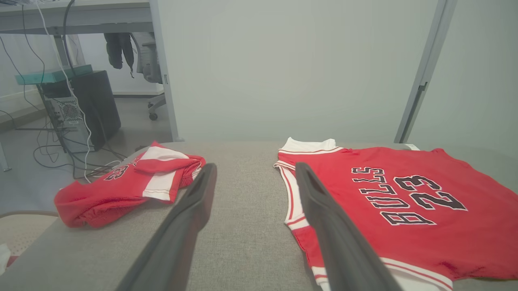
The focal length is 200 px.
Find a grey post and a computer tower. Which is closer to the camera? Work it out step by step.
Grey post: pixel (434, 36), depth ≈ 68.9 cm
Computer tower: pixel (90, 84), depth ≈ 127.0 cm
Comparison: 68.9 < 127.0
Closer to the camera: grey post
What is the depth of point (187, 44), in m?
0.719
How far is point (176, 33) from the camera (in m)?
0.703
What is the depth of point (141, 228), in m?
0.278
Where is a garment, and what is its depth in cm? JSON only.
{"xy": [162, 171], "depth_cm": 33.0}
